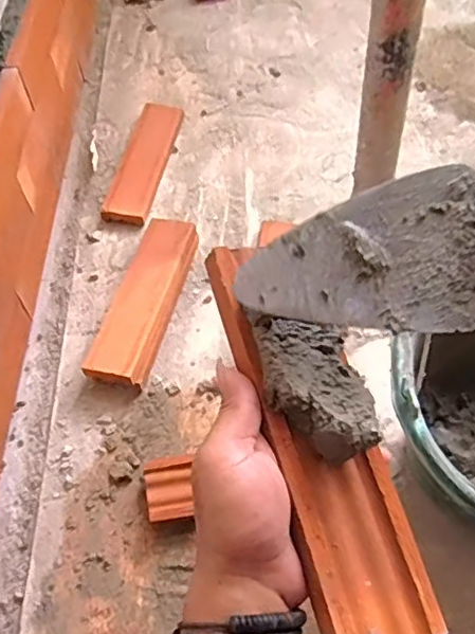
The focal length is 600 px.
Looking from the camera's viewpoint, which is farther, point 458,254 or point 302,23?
point 302,23

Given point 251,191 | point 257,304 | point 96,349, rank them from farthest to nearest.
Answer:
point 251,191, point 96,349, point 257,304

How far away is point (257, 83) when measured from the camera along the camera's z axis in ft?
3.18

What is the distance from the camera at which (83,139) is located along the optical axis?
0.91 m

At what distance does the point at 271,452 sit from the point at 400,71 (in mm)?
368

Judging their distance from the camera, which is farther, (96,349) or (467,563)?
(96,349)

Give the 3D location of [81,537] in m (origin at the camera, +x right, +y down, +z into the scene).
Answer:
(-0.154, 0.218, 0.584)

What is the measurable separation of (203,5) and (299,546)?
1.03 metres

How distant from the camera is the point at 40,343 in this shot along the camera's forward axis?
72.2cm

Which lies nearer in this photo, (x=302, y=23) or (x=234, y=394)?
(x=234, y=394)

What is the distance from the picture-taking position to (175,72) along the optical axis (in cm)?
98.3

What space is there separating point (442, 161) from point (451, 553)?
1.785ft

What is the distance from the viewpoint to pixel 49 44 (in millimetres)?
834

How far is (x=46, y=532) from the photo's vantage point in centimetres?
59.0

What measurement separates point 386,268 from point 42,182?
0.61m

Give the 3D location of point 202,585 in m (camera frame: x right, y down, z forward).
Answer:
(-0.016, 0.124, 0.270)

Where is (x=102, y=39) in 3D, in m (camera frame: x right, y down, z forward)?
(-0.228, -0.466, 1.049)

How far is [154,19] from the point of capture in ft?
3.50

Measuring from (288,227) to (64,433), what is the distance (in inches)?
14.91

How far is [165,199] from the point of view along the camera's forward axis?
0.84 metres

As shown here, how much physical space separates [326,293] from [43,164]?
60.4cm

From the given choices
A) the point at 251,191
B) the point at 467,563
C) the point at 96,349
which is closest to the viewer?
the point at 467,563

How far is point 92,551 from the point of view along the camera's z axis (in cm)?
57.6
